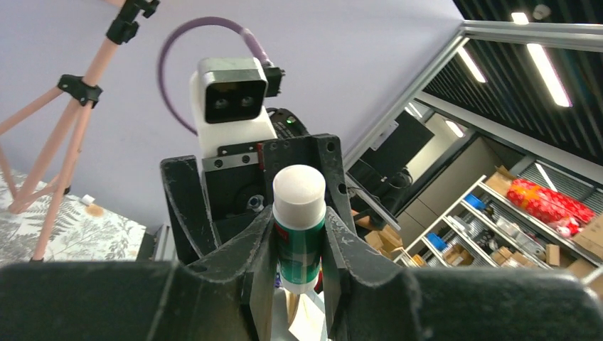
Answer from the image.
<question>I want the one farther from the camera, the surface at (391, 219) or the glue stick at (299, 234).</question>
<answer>The surface at (391, 219)</answer>
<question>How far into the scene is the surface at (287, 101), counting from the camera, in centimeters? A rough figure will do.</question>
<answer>Roughly 78 centimeters</answer>
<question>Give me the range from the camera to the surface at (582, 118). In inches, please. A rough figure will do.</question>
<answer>Roughly 119 inches</answer>
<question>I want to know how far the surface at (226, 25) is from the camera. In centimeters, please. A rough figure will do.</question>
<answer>Roughly 67 centimeters</answer>
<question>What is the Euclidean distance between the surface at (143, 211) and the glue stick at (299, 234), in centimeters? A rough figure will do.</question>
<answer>Roughly 83 centimeters</answer>
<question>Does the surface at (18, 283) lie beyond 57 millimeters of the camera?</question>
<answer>No</answer>
